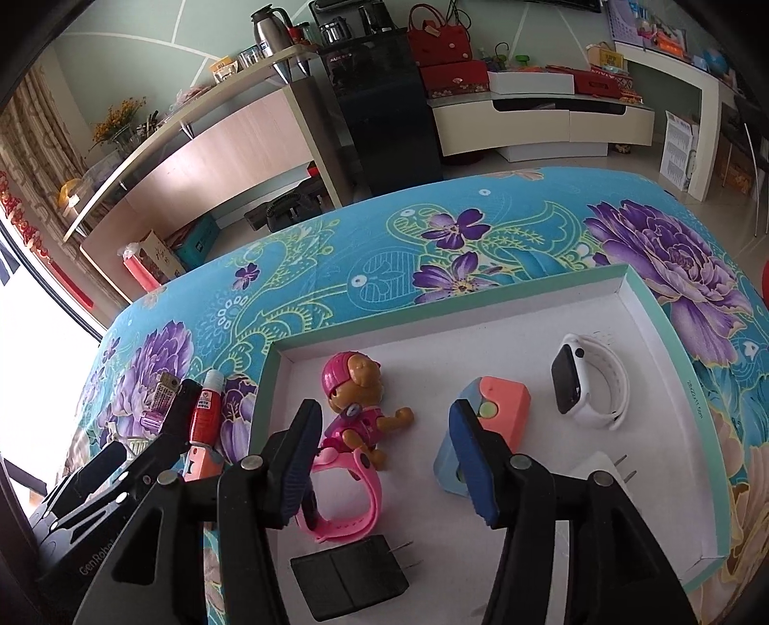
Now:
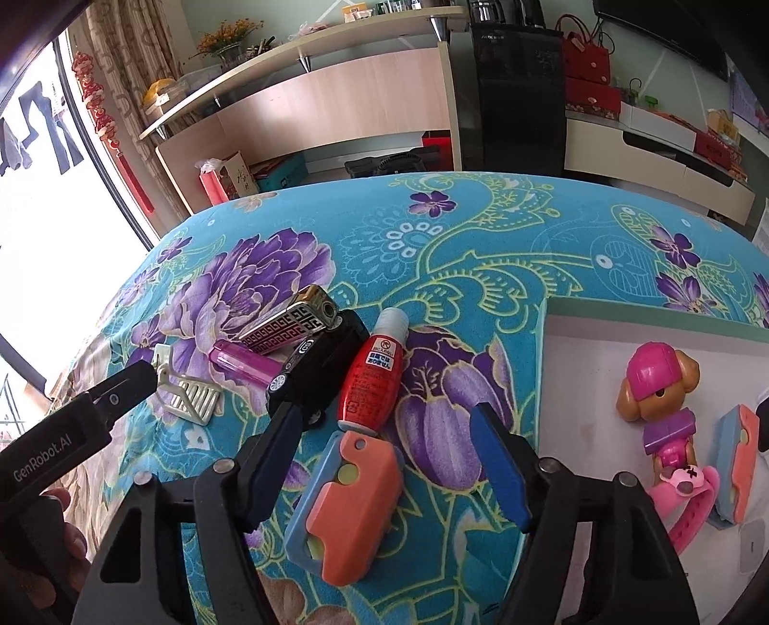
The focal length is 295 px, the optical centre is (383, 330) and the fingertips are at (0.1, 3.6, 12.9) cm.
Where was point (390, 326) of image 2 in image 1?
[208, 383]
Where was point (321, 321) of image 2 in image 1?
[172, 391]
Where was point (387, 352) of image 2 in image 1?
[206, 398]
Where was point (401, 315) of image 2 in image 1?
[215, 374]
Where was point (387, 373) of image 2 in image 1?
[207, 411]
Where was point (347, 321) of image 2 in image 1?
[188, 386]
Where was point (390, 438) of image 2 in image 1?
[218, 446]
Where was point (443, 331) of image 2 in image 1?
[242, 375]
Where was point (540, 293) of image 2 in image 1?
[299, 329]
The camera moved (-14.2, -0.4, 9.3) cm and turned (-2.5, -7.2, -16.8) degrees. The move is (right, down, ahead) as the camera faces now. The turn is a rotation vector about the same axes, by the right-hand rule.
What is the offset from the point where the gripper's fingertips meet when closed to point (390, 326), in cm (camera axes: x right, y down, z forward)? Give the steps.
Match in image 1: (208, 383)
Lens distortion: too large to triangulate
Depth ≈ 16.5 cm
Right of the camera = (x - centre x) · depth / focal length = (390 - 383) · 16.5 / 295 = 0.4 cm
Down from the camera = (y - centre y) · depth / focal length = (326 - 330) · 16.5 / 295 = -0.2 cm
Offset = (right, down, depth) - fingertips = (0.4, -0.2, 16.5) - (0.1, 3.6, 12.9) = (0.3, -3.8, 3.6) cm
Is that point where the fingertips would close? no
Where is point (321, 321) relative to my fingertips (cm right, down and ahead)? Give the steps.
Match in image 1: (172, 391)
Lens distortion: too large to triangulate
Depth ≈ 14.9 cm
Right of the camera = (x - centre x) · depth / focal length = (321 - 383) · 14.9 / 295 = -3.1 cm
Down from the camera = (y - centre y) · depth / focal length = (321 - 330) · 14.9 / 295 = -0.5 cm
Offset = (right, down, depth) - fingertips = (-3.1, -0.5, 14.9) - (0.1, 3.6, 12.9) = (-3.2, -4.1, 2.0) cm
Is that point where the fingertips would close? no
